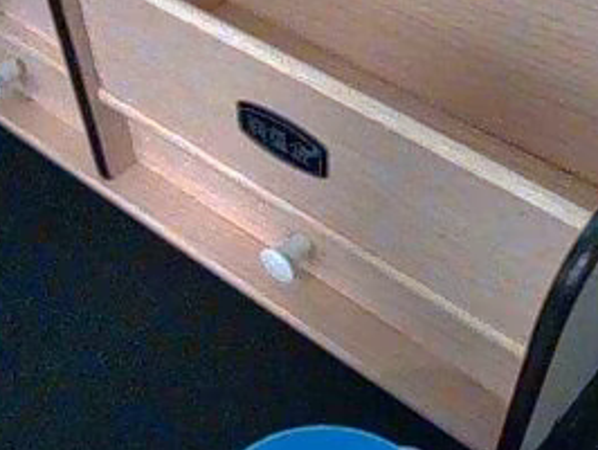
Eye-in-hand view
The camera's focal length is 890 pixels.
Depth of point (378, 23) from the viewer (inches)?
About 10.3 in
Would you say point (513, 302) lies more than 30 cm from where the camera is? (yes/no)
No
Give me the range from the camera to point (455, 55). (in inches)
About 9.8 in
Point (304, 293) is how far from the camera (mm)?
About 269 mm
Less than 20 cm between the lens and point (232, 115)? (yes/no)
No
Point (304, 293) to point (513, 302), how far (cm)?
About 8.2 cm
